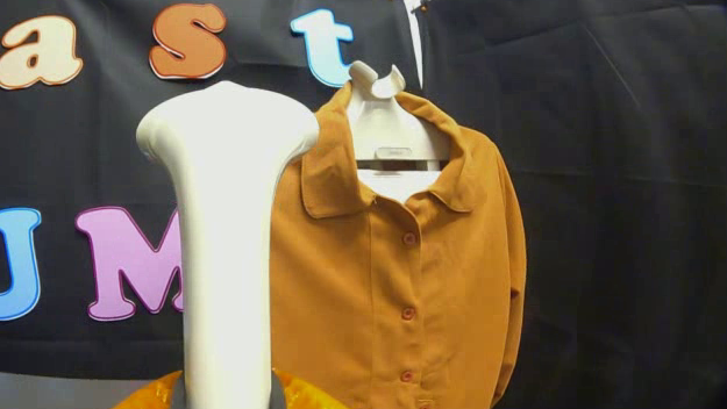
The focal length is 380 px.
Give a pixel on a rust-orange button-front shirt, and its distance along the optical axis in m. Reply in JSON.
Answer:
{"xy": [399, 298], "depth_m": 0.422}

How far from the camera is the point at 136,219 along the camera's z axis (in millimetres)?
727

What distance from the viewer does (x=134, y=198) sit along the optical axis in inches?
28.53

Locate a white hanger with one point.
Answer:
(383, 126)

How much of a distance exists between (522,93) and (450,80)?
30.7 centimetres

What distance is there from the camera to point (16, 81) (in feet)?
1.801

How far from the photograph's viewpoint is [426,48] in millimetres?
1249

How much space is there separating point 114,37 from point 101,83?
152mm

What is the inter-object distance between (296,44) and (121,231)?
2.390 feet

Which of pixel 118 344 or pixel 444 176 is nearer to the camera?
pixel 444 176

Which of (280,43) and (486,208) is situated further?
(280,43)

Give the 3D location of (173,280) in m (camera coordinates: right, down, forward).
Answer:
(-0.421, 0.203, 0.770)

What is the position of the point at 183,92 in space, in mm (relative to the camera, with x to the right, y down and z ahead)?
(-411, -315, 798)

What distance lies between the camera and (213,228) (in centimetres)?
12.2

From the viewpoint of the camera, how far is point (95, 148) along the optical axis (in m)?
0.677

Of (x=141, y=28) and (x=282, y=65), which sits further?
(x=282, y=65)

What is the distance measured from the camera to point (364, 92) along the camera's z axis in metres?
0.438

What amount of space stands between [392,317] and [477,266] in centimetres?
13.9

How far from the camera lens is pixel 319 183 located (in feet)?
1.241
